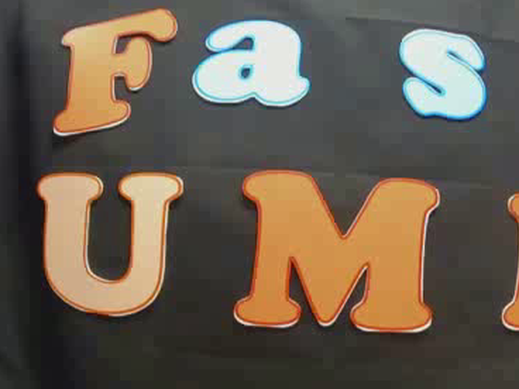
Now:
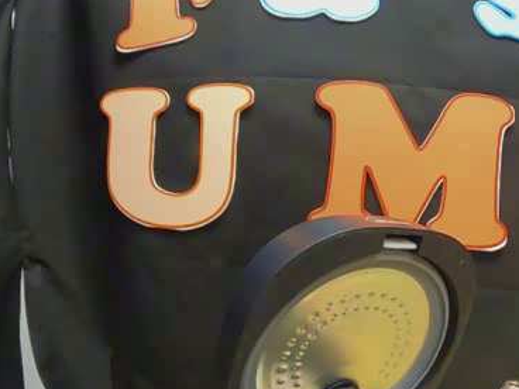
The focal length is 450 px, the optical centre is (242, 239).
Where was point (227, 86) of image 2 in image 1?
[158, 176]
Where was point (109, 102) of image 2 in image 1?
[45, 186]
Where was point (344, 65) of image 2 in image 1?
[272, 152]
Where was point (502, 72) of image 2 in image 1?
[429, 153]
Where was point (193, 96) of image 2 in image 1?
[125, 185]
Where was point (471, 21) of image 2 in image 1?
[400, 101]
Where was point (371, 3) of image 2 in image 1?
[301, 86]
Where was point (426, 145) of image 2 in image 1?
[350, 233]
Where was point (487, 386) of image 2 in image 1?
out of view
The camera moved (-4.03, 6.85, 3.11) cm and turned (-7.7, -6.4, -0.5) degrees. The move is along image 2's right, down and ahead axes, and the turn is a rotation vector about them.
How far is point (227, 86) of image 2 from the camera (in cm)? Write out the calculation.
Match in image 1: (158, 176)
Lens distortion: too large to triangulate
Estimated depth ~ 79.3 cm
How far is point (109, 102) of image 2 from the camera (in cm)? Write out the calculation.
Match in image 1: (45, 186)
Lens distortion: too large to triangulate
Estimated depth ~ 88.0 cm
